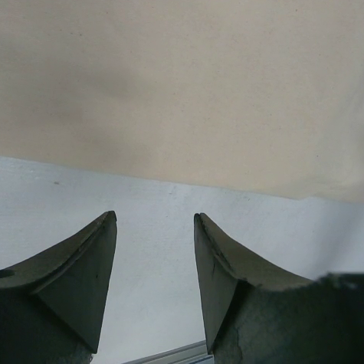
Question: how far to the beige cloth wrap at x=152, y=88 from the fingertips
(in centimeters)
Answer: The separation between the fingertips and the beige cloth wrap at x=152, y=88 measures 10.5 cm.

